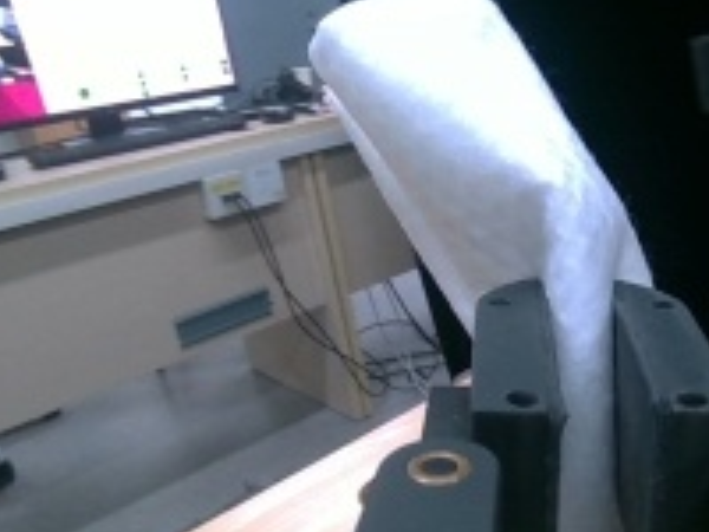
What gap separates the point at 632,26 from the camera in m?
1.261

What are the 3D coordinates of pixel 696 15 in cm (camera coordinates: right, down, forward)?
(53.5, -39.5, 115.0)

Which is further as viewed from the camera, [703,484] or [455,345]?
[455,345]

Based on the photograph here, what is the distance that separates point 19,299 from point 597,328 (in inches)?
59.93

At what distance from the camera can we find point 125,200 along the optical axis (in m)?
1.559

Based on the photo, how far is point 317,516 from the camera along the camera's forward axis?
21.71 inches

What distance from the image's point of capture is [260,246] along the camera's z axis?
1.721 m

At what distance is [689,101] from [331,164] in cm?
82.2

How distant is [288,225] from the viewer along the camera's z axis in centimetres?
174.2

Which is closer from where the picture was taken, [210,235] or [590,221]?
[590,221]

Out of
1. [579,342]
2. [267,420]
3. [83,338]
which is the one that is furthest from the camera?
[267,420]

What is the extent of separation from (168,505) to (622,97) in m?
1.234

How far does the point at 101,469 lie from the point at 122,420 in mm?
252

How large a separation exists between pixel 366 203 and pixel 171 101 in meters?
0.511

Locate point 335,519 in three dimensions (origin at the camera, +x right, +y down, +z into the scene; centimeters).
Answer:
(-1.2, 17.8, 54.4)

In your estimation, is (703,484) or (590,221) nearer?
(703,484)

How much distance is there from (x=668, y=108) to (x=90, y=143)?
1218mm

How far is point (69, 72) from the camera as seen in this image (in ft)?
5.915

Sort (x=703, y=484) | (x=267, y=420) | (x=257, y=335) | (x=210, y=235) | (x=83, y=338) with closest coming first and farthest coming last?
(x=703, y=484), (x=83, y=338), (x=210, y=235), (x=267, y=420), (x=257, y=335)

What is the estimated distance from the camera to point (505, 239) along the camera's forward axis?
0.094m

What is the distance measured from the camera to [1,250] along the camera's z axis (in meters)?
1.460

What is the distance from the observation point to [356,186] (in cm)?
181.4

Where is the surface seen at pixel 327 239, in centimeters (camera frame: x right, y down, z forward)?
(-5.1, -5.9, 179.2)
